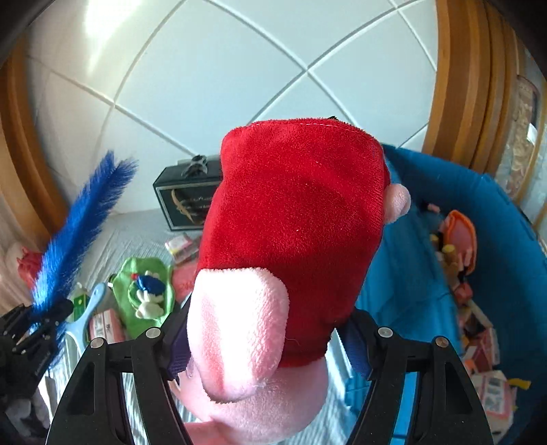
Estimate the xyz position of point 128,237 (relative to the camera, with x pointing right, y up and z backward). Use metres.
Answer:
(-0.495, -0.012, -0.622)

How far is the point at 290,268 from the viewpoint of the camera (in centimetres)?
7.3

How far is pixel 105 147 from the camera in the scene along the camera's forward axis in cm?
52.1

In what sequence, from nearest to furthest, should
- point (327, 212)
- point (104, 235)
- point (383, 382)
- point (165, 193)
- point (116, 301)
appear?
point (383, 382) < point (327, 212) < point (116, 301) < point (165, 193) < point (104, 235)

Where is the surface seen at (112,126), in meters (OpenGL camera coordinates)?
(-0.515, 0.349, -0.480)

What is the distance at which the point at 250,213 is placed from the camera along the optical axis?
0.08 meters

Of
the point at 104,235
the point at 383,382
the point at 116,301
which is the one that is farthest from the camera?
the point at 104,235

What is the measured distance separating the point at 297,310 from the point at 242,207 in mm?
44

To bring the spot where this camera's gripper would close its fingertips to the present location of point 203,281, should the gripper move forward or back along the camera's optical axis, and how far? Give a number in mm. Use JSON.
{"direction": "back", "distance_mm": 52}

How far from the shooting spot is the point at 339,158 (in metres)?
0.08

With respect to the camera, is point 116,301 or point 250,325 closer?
point 250,325

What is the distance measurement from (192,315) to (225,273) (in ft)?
0.07

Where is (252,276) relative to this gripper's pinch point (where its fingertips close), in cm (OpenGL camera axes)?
(-0.7, 2.2, 5.9)

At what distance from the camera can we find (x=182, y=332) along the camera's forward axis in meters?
0.08

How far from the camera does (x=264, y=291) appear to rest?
2.62 inches

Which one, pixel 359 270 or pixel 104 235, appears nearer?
pixel 359 270

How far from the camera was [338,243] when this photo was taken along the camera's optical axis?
0.244ft

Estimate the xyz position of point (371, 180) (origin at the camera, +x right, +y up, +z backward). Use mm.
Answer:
(41, 21, -76)

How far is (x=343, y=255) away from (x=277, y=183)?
0.04 meters

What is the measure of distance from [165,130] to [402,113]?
0.77 m

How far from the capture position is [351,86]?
18.83 inches

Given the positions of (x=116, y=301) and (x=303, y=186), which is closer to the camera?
(x=303, y=186)

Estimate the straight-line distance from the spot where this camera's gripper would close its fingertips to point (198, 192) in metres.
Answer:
0.47

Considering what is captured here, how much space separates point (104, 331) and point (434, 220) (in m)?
0.80

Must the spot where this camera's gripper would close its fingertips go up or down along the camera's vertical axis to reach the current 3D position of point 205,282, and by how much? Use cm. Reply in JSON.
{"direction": "up", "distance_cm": 1.8}

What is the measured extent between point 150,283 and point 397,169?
611 mm

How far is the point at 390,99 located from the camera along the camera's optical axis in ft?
1.62
